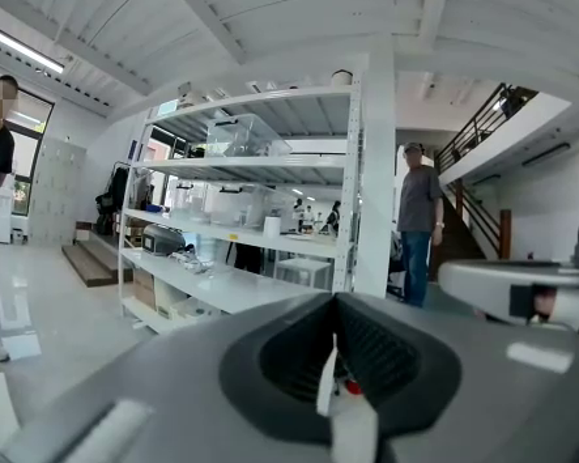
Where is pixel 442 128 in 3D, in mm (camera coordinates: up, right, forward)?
(3732, 5677, 5311)

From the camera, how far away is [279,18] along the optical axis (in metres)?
1.16

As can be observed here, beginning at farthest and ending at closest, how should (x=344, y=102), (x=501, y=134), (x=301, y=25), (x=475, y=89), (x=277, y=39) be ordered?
(x=475, y=89)
(x=501, y=134)
(x=277, y=39)
(x=301, y=25)
(x=344, y=102)

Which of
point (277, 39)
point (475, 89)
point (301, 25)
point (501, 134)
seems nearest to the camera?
point (301, 25)

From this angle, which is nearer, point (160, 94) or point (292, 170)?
point (292, 170)

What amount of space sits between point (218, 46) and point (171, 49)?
0.83 meters

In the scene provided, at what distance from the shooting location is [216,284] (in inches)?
53.25

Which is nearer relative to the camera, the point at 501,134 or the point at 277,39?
the point at 277,39

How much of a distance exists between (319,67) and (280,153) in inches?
39.59

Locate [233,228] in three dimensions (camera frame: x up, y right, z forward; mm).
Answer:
(15, -334, 1190)

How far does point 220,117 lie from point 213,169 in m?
0.42

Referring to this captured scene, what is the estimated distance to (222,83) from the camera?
1916 mm

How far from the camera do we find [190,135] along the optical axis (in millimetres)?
1800

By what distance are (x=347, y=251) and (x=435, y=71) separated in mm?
1845

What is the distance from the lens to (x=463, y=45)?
808 mm

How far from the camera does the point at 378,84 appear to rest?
1.13 meters

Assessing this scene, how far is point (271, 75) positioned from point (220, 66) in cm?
66.1

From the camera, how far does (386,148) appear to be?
113.8cm

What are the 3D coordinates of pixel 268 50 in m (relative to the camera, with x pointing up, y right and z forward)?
(1.818, -0.306, 1.528)

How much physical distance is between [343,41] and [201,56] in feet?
5.47

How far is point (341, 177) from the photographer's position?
120.6 cm

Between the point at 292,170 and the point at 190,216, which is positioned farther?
the point at 190,216

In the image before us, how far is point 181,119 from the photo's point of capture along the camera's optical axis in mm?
1435
